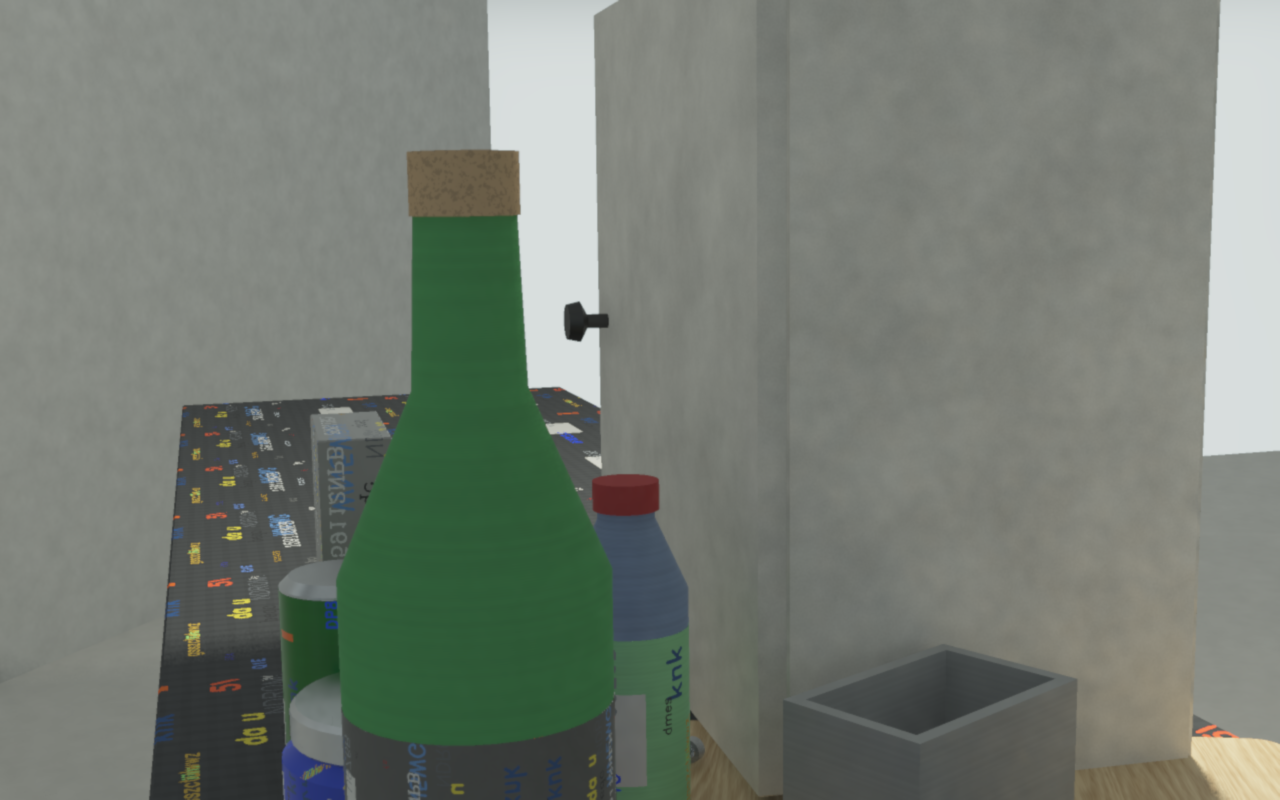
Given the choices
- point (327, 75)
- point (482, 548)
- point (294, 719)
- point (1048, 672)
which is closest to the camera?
point (482, 548)

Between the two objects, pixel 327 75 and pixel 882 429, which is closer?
pixel 882 429

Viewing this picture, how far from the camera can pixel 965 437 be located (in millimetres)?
706

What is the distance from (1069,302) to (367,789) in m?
0.447

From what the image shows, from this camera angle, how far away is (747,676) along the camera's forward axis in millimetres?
718

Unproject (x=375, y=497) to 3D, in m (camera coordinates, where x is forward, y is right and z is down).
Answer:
(0.396, -0.071, 0.026)

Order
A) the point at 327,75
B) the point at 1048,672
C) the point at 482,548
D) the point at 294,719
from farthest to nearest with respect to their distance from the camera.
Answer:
the point at 327,75, the point at 1048,672, the point at 294,719, the point at 482,548

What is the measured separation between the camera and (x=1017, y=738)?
0.631 meters

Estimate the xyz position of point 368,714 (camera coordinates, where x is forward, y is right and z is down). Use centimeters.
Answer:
(38.9, -7.1, 8.2)

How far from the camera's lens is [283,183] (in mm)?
4360

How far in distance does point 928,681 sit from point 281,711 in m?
0.374

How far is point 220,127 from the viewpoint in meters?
4.071

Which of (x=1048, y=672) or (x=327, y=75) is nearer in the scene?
(x=1048, y=672)

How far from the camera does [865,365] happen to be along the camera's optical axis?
689 millimetres

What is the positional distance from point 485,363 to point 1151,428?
44.8 centimetres

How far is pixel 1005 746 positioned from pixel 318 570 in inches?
11.76

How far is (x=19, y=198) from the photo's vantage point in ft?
11.113

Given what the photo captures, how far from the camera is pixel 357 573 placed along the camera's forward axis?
390 mm

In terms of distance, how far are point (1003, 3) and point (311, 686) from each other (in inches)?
16.88

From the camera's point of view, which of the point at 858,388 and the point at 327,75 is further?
the point at 327,75

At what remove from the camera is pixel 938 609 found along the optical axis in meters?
0.714

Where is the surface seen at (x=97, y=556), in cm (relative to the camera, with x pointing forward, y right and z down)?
(367.2, -134.3, 38.7)

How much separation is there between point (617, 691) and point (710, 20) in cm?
32.8
